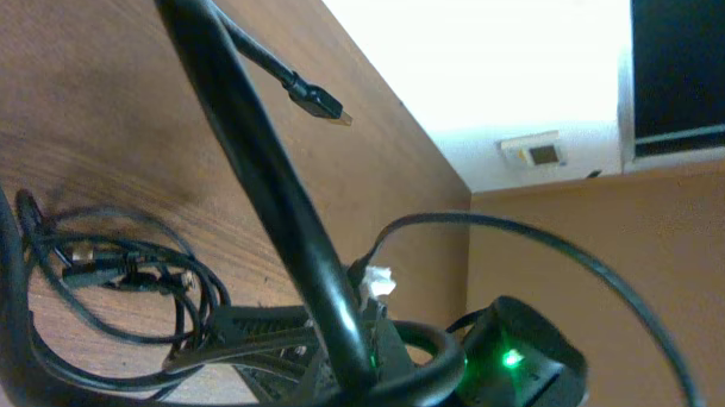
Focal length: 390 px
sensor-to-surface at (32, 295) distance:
0.27 meters.
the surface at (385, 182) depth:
0.69 meters.
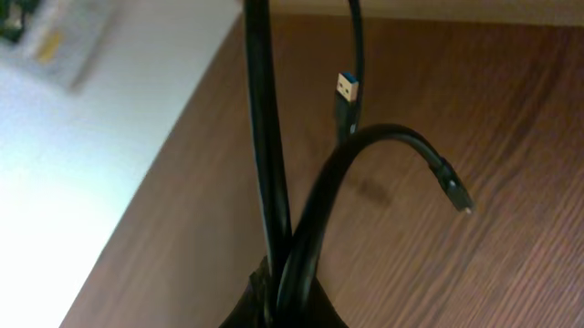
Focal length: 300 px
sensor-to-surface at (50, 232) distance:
0.40 meters.
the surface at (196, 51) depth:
0.45 meters.
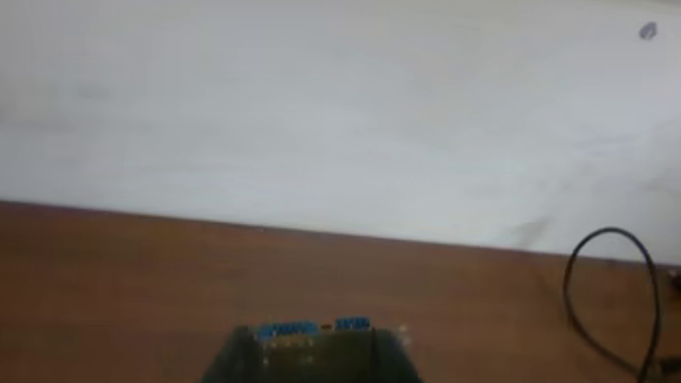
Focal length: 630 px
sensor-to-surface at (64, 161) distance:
0.68 meters.
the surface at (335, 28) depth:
0.59 meters.
